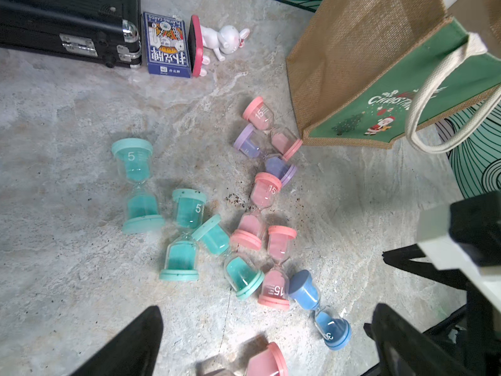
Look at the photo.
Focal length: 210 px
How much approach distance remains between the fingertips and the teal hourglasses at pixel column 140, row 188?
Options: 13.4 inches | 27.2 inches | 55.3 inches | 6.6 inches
6.6 inches
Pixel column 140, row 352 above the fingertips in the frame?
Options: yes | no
no
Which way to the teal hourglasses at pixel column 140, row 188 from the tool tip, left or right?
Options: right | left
left
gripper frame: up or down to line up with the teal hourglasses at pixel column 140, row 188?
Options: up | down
down
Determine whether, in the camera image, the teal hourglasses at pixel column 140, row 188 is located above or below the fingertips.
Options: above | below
above
